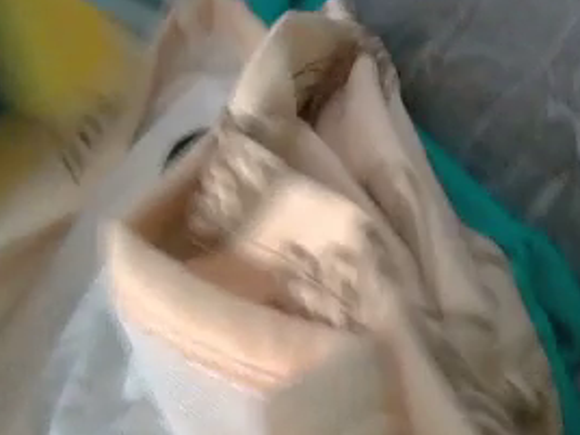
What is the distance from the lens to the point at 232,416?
0.11 metres

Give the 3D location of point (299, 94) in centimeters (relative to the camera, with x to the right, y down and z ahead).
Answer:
(0.2, -2.0, 14.3)

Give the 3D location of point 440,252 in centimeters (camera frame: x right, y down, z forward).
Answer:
(1.9, 0.4, 10.4)

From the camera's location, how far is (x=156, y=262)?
12.3cm

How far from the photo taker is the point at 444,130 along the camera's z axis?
20.3 centimetres

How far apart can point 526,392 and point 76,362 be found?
0.09m

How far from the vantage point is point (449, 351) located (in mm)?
92

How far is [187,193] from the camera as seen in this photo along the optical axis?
13.2cm

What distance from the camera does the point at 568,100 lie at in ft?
0.53

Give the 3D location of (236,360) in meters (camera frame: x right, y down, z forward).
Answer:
(-0.006, 0.018, 0.111)

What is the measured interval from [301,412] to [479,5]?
5.84 inches

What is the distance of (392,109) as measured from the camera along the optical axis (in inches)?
5.36

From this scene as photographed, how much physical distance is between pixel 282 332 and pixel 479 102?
10.4 cm

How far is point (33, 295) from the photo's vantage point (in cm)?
18.9

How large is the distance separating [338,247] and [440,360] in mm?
22

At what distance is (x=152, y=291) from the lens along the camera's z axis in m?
0.12
